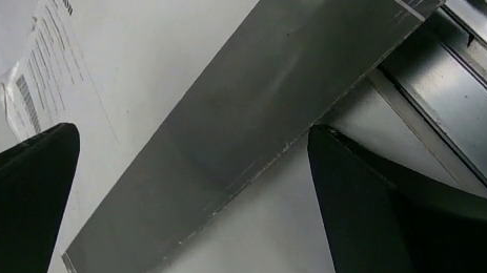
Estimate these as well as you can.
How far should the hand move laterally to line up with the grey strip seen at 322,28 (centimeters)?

4.1 right

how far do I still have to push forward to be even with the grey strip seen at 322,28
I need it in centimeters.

1.4

